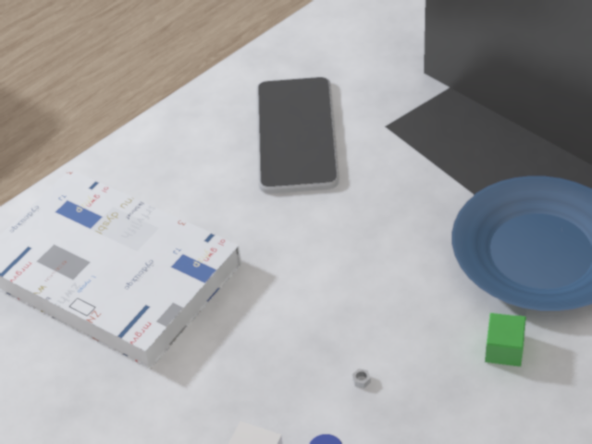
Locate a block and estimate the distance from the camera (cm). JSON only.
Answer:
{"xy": [505, 339], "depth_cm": 88.5}

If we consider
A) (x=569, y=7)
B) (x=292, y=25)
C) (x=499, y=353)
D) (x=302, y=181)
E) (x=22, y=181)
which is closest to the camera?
(x=499, y=353)

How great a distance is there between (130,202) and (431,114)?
0.300 metres

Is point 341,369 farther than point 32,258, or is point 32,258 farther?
point 32,258

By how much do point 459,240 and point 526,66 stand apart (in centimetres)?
17.9

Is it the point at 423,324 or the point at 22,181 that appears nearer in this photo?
the point at 423,324

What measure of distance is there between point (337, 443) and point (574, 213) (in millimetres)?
316

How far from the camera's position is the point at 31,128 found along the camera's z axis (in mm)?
2470

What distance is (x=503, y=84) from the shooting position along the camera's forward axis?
1066mm

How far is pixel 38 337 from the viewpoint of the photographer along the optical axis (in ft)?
3.113

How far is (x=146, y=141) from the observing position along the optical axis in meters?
1.103

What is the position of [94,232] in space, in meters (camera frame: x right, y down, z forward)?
(-0.172, 0.009, 0.991)

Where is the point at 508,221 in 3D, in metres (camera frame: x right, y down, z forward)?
(0.183, 0.000, 0.996)

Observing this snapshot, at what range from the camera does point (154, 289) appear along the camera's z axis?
0.942 metres

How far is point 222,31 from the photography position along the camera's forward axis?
265.5 cm

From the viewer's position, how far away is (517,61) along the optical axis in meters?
1.035

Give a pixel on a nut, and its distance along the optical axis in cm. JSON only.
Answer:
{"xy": [361, 374], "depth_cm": 89.9}

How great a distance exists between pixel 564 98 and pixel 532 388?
0.908ft

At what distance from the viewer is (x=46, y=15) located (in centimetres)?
274.4
